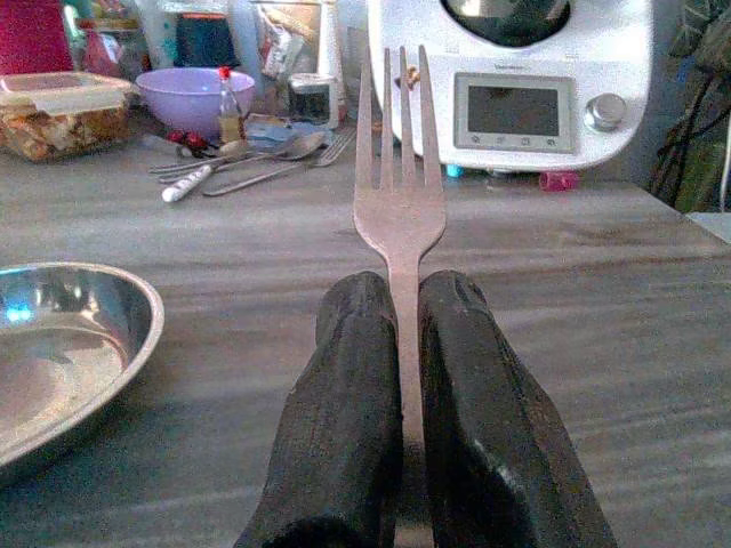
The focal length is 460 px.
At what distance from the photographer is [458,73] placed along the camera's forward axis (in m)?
0.465

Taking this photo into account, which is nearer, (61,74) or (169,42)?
(61,74)

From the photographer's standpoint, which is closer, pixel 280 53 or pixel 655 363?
pixel 655 363

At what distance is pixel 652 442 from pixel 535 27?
1.397 feet

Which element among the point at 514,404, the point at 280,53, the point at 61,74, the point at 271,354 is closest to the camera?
the point at 514,404

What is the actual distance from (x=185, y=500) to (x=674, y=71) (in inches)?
31.65

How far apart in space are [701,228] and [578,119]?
0.150 meters

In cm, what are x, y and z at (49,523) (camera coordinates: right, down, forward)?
(-10.3, 8.4, 15.2)

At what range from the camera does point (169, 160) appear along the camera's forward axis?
488 millimetres

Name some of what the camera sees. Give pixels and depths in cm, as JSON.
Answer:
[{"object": "silver fork", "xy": [400, 193], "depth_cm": 12.4}]

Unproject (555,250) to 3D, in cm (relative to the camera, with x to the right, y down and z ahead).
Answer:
(14.0, -1.3, 33.6)

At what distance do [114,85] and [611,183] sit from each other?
1.746ft

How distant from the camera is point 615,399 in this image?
20.7 cm

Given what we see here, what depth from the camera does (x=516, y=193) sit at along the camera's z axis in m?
0.437

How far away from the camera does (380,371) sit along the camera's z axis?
0.065 m

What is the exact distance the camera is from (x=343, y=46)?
0.650m

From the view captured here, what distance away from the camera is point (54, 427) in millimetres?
152

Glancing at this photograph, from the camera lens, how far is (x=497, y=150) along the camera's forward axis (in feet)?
1.464
